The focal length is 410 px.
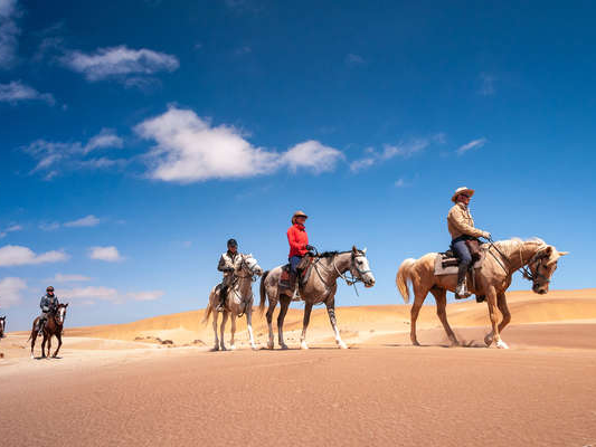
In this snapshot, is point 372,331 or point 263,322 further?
point 263,322

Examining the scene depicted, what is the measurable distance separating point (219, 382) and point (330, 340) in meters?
13.2

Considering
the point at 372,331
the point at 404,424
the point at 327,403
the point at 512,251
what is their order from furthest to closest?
1. the point at 372,331
2. the point at 512,251
3. the point at 327,403
4. the point at 404,424

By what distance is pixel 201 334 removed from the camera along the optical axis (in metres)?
33.5

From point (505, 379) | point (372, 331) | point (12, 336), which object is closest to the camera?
point (505, 379)

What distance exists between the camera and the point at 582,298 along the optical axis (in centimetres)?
2659

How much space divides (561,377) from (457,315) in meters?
26.6

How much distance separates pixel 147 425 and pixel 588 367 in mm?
3910

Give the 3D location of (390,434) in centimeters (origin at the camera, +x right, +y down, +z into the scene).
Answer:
(50, 114, 222)

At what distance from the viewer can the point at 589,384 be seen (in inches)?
123

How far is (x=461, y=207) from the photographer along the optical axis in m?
9.46

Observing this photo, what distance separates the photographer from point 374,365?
4418mm

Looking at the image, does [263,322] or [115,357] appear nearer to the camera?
[115,357]

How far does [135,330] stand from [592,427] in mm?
44381

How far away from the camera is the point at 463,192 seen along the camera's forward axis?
31.7ft

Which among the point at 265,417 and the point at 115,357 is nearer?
the point at 265,417

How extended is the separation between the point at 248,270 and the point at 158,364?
18.1ft

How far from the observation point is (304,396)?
3160 millimetres

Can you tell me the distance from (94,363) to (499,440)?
7901 mm

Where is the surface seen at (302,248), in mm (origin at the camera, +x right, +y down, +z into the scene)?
(108, 636, 10197)

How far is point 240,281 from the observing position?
11.9m

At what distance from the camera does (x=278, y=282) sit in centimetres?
1061

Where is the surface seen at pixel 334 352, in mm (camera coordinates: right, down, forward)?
(564, 1987, 6300)
